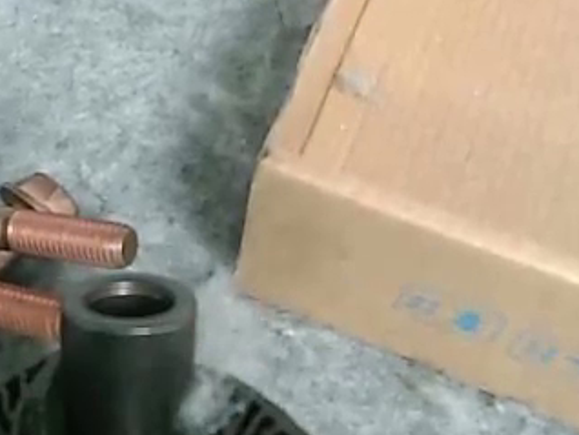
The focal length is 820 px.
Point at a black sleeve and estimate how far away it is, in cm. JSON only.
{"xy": [124, 401], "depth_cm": 11.4}
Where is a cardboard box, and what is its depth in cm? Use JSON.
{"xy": [552, 99], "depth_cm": 21.7}
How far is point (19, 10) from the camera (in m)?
0.236
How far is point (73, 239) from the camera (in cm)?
16.9
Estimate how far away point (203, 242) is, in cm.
19.6
